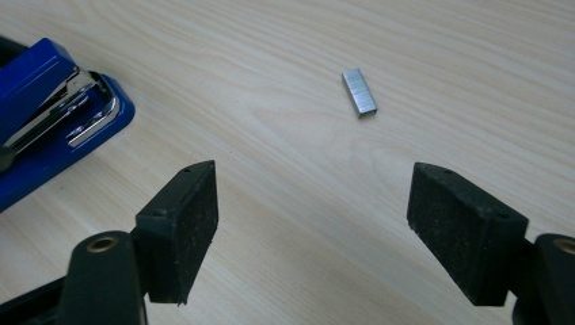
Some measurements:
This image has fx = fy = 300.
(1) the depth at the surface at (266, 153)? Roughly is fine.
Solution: About 0.20 m from the camera.
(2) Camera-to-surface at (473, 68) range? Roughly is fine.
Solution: Roughly 0.21 m.
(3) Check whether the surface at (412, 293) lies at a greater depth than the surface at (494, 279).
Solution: yep
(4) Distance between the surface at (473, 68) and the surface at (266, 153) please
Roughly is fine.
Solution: Roughly 0.16 m.
